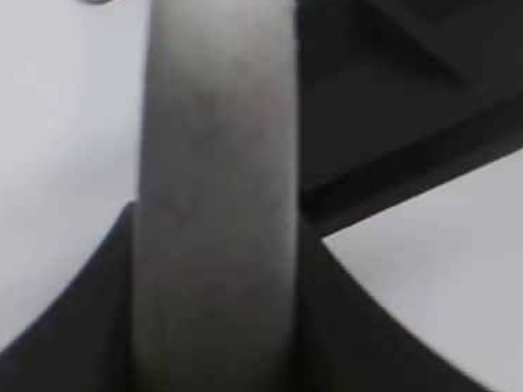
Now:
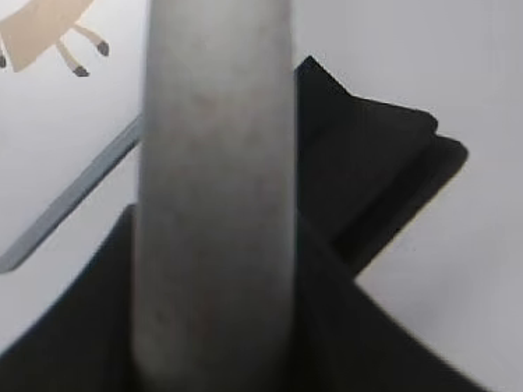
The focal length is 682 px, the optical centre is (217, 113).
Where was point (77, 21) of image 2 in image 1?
out of view
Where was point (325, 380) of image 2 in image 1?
on the gripper
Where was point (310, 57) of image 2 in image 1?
out of view
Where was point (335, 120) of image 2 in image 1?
out of view
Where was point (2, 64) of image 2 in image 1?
out of view
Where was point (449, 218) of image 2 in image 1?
out of view
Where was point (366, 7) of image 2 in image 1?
out of view
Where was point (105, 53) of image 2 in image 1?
out of view
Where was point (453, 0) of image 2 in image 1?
out of view
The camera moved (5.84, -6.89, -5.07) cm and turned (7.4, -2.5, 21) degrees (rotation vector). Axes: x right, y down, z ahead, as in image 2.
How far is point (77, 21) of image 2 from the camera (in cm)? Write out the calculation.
Match in image 1: out of view, so can't triangulate
Depth by eye ≈ 33.4 cm
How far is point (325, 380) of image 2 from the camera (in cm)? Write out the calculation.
Match in image 1: it moves with the camera, so can't triangulate
Depth by eye ≈ 6.9 cm
